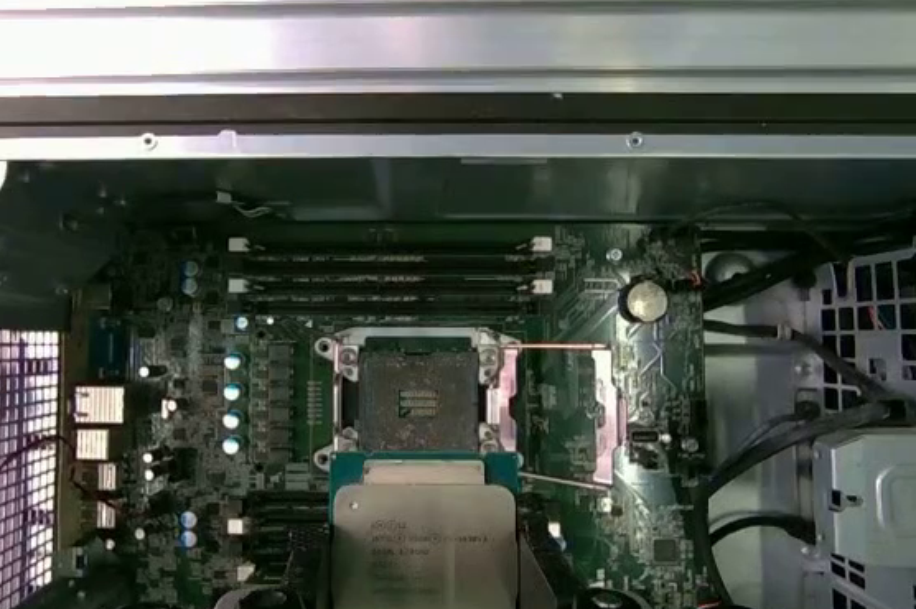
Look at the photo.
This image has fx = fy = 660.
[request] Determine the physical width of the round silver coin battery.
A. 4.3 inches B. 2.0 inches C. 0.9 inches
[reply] C. 0.9 inches
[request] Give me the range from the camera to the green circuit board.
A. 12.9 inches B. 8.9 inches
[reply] A. 12.9 inches
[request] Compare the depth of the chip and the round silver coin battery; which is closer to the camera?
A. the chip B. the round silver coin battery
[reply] A. the chip
